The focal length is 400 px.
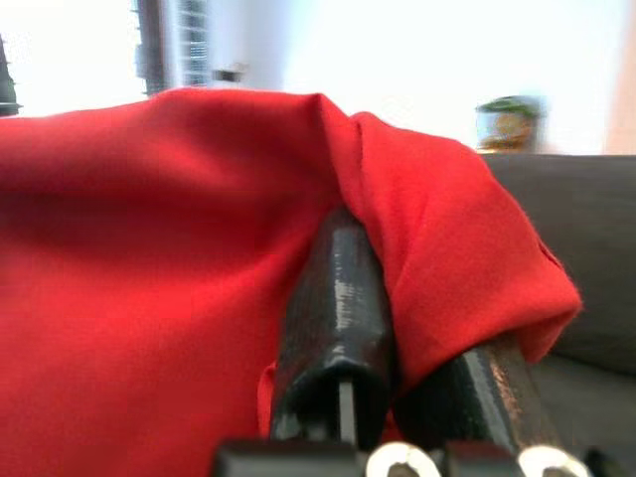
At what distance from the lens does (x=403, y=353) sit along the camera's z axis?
2.21 inches

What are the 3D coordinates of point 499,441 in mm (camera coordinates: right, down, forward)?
(28, 32, 61)

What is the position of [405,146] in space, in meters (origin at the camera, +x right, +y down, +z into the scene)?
(0.016, -0.015, 0.070)

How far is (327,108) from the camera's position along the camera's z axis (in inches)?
3.04

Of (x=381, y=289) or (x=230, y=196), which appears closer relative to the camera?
(x=381, y=289)

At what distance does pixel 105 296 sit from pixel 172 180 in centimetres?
3.2

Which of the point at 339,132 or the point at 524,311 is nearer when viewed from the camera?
the point at 524,311

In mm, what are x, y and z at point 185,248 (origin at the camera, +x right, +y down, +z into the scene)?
(-31, 4, 95)

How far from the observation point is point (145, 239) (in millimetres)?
97

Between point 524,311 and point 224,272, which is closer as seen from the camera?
point 524,311

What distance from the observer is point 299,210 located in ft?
0.297

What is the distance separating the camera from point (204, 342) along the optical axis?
8.2 centimetres

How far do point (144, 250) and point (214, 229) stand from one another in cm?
1.9

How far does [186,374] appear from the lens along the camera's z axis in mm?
80

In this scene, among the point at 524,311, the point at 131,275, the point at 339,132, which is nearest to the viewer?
the point at 524,311

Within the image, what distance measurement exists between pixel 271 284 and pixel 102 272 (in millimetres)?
43

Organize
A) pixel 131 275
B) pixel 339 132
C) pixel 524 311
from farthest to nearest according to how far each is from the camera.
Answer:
pixel 131 275
pixel 339 132
pixel 524 311

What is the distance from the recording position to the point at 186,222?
0.093 meters

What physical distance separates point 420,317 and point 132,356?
0.191ft

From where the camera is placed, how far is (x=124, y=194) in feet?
0.303

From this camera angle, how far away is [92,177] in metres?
0.090

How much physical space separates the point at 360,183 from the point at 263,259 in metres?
0.031

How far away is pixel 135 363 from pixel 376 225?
5.5 centimetres
